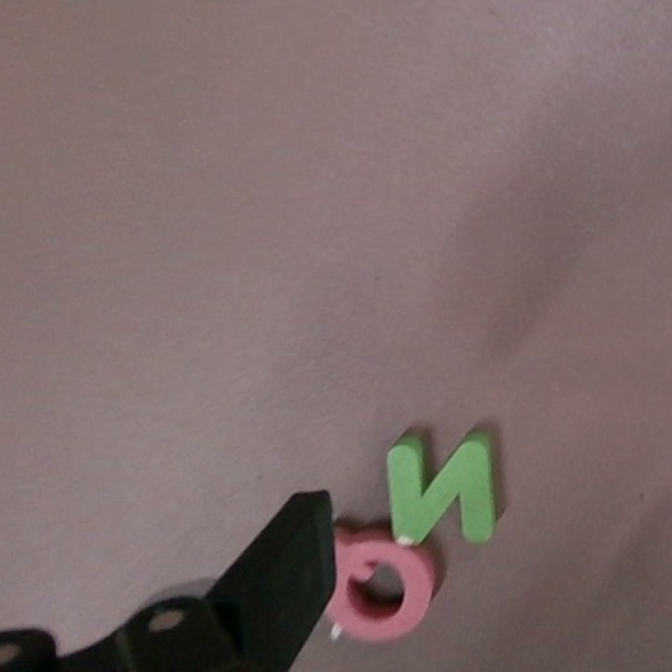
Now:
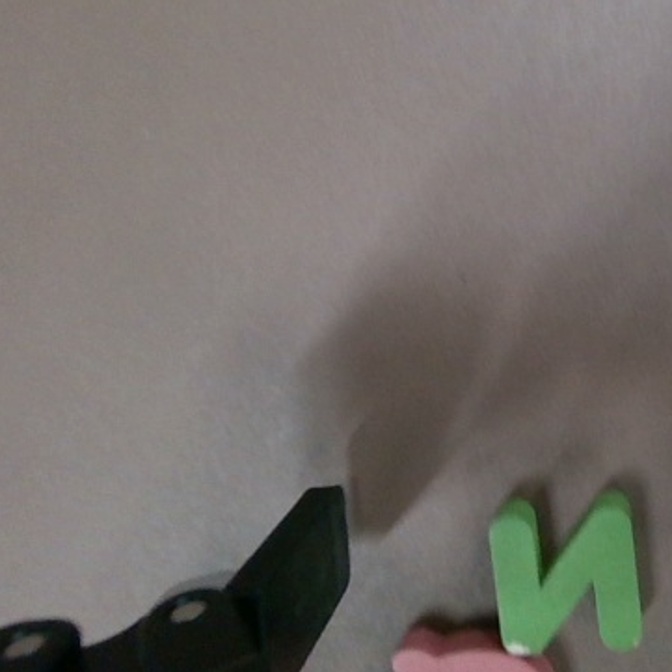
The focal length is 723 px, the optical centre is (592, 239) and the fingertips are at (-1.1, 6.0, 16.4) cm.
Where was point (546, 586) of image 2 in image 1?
[426, 496]
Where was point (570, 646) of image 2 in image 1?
[441, 539]
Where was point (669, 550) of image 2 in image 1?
[516, 474]
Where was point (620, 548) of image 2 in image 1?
[479, 470]
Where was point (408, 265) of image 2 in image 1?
[338, 268]
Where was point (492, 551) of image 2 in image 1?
[388, 472]
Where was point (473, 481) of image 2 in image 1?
[379, 423]
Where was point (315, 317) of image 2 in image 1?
[268, 301]
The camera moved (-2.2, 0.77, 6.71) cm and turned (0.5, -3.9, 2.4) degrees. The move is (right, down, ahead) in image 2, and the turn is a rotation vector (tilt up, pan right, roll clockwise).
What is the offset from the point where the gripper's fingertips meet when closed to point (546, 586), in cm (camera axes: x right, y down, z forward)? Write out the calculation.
Same point in image 1: (426, 496)
Lens distortion: small
Without the rotation = (426, 496) rotated by (-0.5, 3.9, -2.4) degrees = (488, 505)
Parallax in y = 505 - 586 = -81 px
Pixels from centre = 505 - 239 = 266 px
Depth = (focal length * move down - pixels from centre * move ahead) / parallax = (723 * 0.77 - 266 * 6.71) / (-81) = (556.71 - 1784.86) / (-81) = -1228.15 / (-81) = 15.2 cm
Right of the camera = (x - centre x) * depth / focal length = (546 - 592) * 15.2 / 723 = -1.0 cm
Down from the camera = (y - centre y) * depth / focal length = (586 - 239) * 15.2 / 723 = 7.3 cm
Offset = (right, down, depth) - fingertips = (-1.0, 7.3, 15.2) - (-1.1, 6.0, 16.4) = (0.1, 1.3, -1.2) cm
Between the fingers? maybe
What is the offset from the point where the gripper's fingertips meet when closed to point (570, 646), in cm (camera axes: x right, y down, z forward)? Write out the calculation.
Same point in image 1: (441, 539)
Lens distortion: small
Without the rotation = (441, 539) rotated by (-0.5, 3.9, -2.4) degrees = (504, 548)
Parallax in y = 548 - 646 = -98 px
Pixels from centre = 548 - 239 = 309 px
Depth = (focal length * move down - pixels from centre * move ahead) / parallax = (723 * 0.77 - 309 * 6.71) / (-98) = (556.71 - 2073.39) / (-98) = -1516.68 / (-98) = 15.5 cm
Right of the camera = (x - centre x) * depth / focal length = (570 - 592) * 15.5 / 723 = -0.5 cm
Down from the camera = (y - centre y) * depth / focal length = (646 - 239) * 15.5 / 723 = 8.7 cm
Offset = (right, down, depth) - fingertips = (-0.5, 8.7, 15.5) - (-1.1, 6.0, 16.4) = (0.6, 2.7, -0.9) cm
Between the fingers? no
